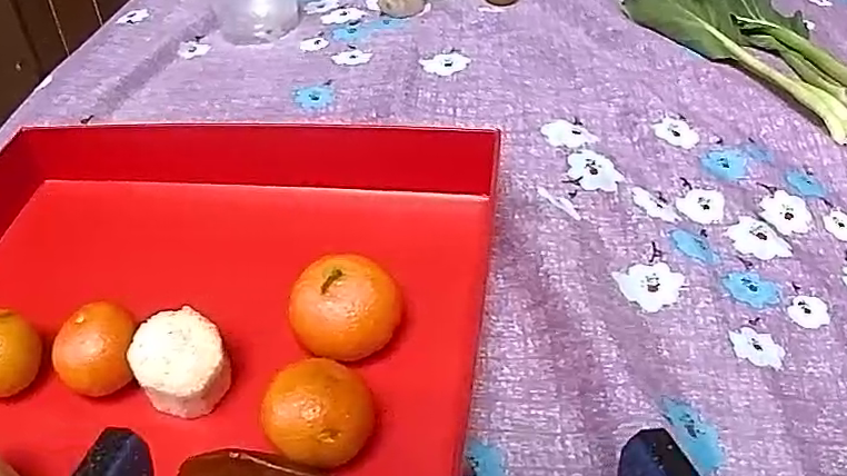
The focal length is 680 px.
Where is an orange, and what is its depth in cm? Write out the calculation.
Pixel: (346, 307)
Opposite edges: (289, 294), (402, 320)
Span in pixels = √((402 - 289)² + (320 - 294)²) = 116 px
Real span ≈ 3.7 cm
Depth = focal length · real span / span in pixels = 680 · 3.7 / 116 = 21.7 cm
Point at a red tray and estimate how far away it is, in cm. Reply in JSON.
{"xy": [268, 157], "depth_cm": 28.7}
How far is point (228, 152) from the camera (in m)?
0.289
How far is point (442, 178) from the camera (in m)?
0.277
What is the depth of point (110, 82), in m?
0.375
